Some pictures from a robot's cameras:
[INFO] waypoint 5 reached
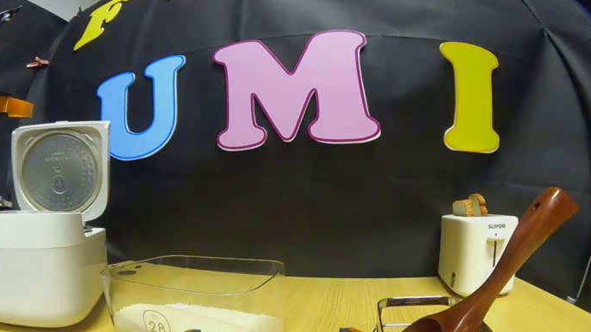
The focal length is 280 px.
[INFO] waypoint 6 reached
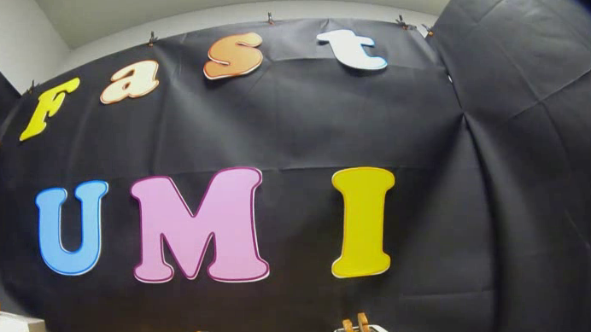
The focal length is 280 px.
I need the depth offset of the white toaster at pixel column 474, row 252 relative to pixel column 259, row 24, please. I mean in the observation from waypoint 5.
-23.3 cm.
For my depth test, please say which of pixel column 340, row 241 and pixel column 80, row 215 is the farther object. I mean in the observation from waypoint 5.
Pixel column 340, row 241.
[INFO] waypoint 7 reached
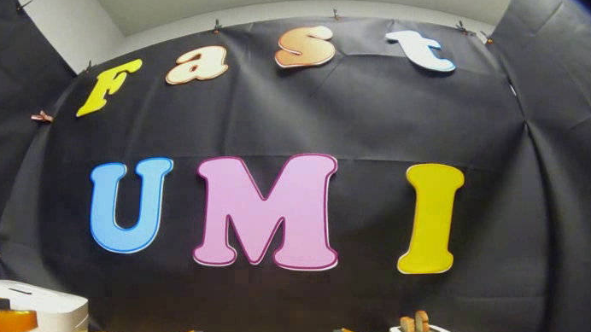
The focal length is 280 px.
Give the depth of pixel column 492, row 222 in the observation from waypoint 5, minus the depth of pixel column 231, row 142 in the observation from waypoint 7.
-34.7 cm.
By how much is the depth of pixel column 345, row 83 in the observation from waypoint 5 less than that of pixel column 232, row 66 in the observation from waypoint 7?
30.0 cm.
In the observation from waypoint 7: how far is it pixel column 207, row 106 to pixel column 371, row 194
55.3 cm.
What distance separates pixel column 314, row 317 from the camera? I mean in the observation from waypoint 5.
37.6 cm.
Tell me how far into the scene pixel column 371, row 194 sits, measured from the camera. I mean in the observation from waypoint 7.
63.4 cm.
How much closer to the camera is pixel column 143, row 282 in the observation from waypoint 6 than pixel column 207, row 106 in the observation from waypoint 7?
23.5 cm.
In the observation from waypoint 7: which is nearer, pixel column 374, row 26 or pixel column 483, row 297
Pixel column 483, row 297.
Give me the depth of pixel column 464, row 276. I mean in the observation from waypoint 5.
38.7 cm.
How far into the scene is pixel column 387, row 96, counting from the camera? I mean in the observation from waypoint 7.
75.3 cm.
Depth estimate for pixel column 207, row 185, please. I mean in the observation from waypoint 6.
65.7 cm.
